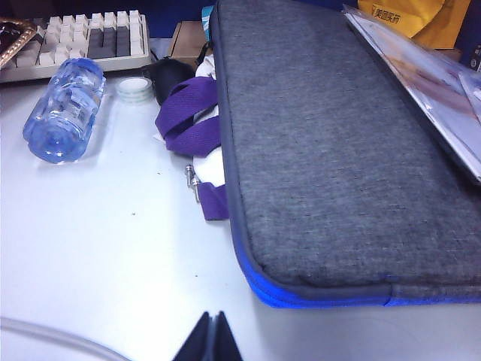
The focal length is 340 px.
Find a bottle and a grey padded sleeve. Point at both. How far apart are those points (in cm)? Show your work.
Bottle: pixel (66, 110), depth ≈ 33.0 cm
Grey padded sleeve: pixel (338, 144), depth ≈ 25.3 cm
Offset across the image ≈ 24.4 cm
Depth offset = 33.0 - 25.3 = 7.7 cm
Straight-line distance = √(offset across the image² + depth offset²) = √(24.4² + 7.7²) = 25.6 cm
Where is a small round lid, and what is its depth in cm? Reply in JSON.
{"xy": [136, 89], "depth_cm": 44.2}
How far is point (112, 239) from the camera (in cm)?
27.1
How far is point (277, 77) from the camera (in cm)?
31.9
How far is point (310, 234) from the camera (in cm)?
19.1
